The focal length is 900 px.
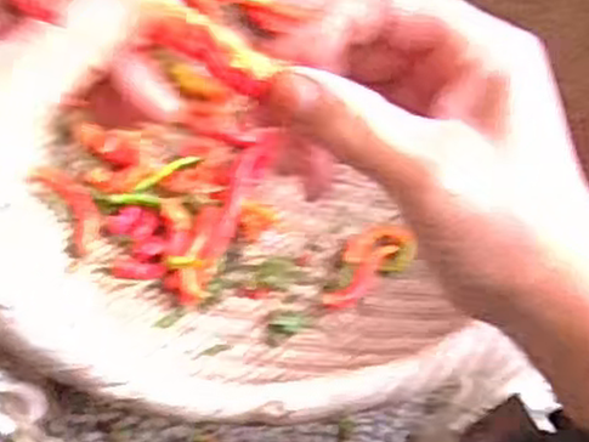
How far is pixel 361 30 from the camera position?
0.887 ft

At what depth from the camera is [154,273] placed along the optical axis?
607 mm

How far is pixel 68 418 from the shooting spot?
641mm

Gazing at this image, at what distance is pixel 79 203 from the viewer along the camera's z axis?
60.8 cm

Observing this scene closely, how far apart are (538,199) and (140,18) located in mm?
129

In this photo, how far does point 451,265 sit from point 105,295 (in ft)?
1.224

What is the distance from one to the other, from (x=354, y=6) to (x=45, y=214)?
1.281ft

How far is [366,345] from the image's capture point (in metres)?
0.599

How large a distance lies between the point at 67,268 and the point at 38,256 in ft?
0.068

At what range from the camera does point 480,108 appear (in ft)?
0.855

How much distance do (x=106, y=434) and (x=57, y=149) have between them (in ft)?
0.670

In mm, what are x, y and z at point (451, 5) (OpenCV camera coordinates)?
(47, -64, 269)

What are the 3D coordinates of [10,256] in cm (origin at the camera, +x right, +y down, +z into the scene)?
(-17.6, 2.2, 56.5)

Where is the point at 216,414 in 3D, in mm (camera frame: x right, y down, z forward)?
(-45, 113, 526)

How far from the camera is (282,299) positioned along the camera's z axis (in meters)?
0.627

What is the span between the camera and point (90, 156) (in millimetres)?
620

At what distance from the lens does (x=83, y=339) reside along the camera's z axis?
551 mm
